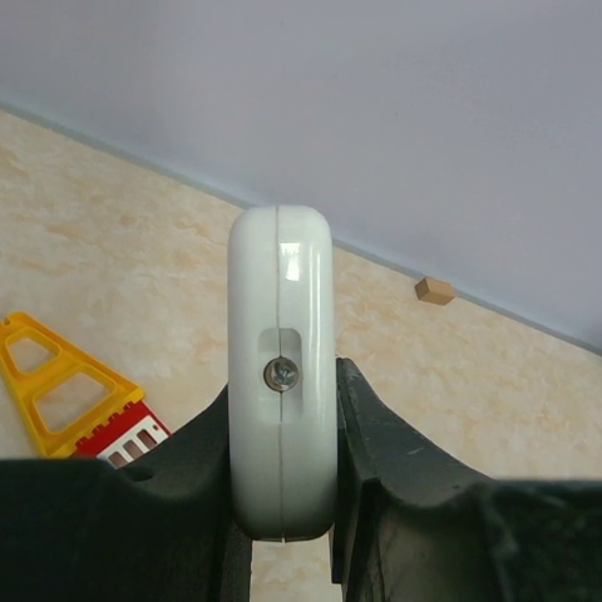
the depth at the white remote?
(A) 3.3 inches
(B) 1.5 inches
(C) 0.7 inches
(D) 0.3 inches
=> A
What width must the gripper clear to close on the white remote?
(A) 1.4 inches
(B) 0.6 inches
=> B
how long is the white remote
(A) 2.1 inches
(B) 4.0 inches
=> A
